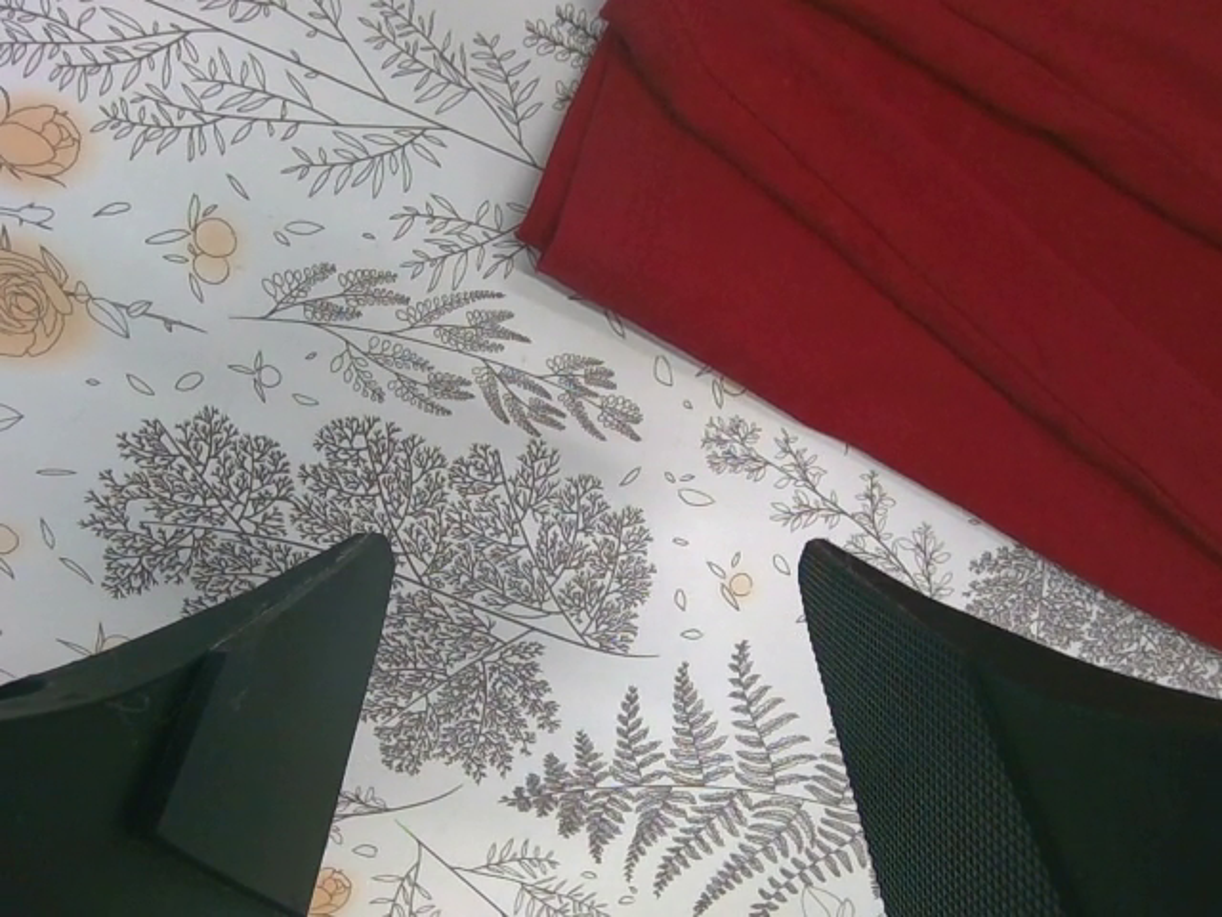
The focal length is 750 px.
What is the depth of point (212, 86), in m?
0.182
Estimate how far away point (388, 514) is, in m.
0.209
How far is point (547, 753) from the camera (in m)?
0.231
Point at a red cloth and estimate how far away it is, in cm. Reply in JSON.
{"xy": [867, 234], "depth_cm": 20.9}
